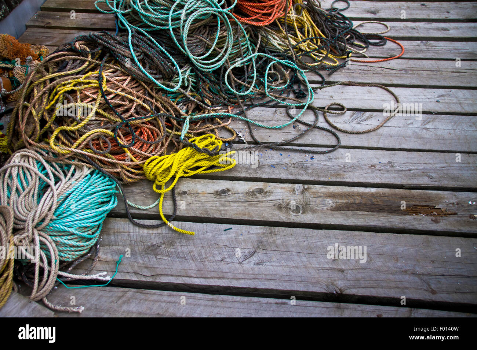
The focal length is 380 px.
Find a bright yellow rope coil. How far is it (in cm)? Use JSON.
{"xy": [185, 167], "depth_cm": 122.6}
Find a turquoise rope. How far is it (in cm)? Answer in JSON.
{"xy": [75, 210], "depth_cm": 105.8}
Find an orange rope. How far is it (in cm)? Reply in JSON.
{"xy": [383, 59], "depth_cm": 173.5}
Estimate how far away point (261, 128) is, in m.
1.411
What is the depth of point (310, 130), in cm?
140.5
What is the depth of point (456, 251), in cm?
108.1
